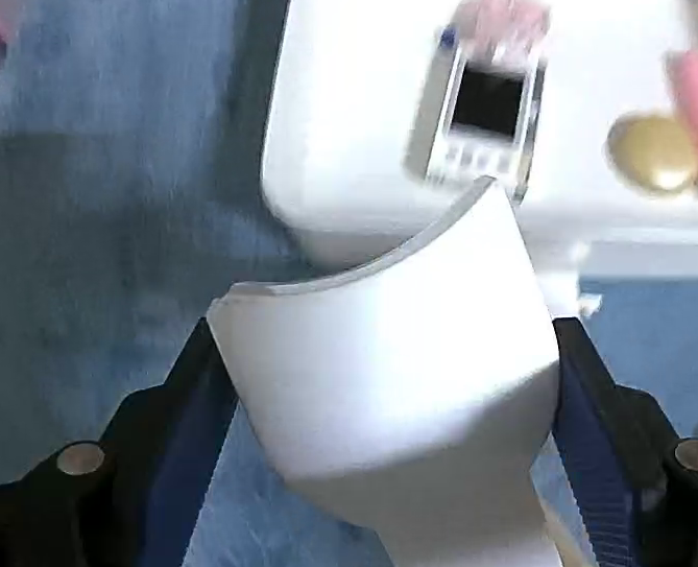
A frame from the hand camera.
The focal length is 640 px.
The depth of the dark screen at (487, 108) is 34.4 cm.
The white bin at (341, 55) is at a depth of 38.6 cm.
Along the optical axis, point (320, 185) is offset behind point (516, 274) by 26.0 cm.
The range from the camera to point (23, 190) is 36.5 cm.
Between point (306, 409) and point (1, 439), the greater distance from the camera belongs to point (1, 439).
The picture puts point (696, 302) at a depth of 33.1 cm.
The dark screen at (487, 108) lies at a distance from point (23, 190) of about 28.8 cm.
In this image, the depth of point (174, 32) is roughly 39.8 cm.
